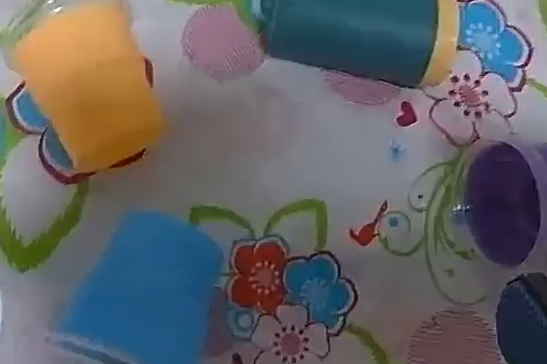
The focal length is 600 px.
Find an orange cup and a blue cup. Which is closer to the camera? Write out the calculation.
Orange cup: at (72, 46), depth ≈ 29.2 cm
Blue cup: at (132, 319), depth ≈ 23.5 cm
Depths: 23.5 < 29.2
Closer to the camera: blue cup
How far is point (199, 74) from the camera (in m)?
0.364
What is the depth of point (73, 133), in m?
0.291
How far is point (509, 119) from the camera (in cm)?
37.3
